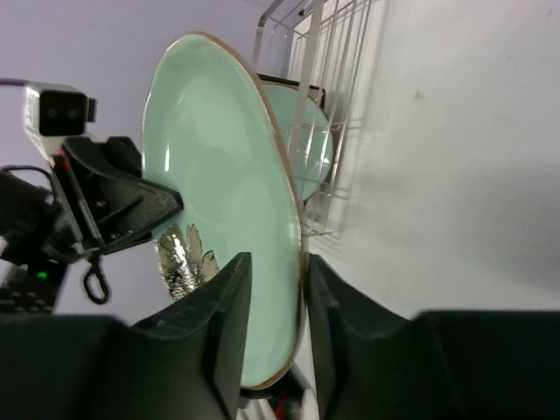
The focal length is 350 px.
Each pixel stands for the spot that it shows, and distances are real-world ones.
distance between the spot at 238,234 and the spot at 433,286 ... 10.0 in
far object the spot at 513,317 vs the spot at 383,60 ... the spot at 383,60
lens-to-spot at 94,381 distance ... 1.2 in
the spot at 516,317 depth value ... 1.3 in
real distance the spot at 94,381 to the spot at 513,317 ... 1.6 in
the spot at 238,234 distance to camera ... 6.8 in
